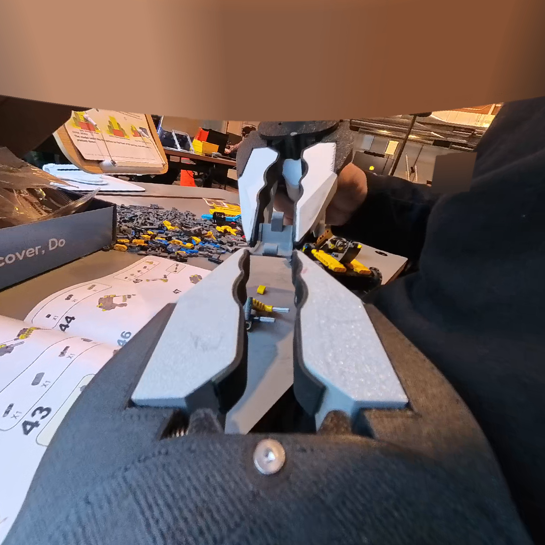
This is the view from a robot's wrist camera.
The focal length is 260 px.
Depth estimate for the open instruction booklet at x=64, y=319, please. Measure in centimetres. The depth is 20.0 centimetres.
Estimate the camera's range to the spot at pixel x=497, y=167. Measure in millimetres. Depth: 187 millimetres.
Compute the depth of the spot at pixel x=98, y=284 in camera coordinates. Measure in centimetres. About 25.2 centimetres from the camera.
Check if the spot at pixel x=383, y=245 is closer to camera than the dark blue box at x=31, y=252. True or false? False.
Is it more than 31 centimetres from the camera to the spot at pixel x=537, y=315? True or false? False.
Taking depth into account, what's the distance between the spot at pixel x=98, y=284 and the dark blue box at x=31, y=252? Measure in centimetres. Around 6.2 centimetres.
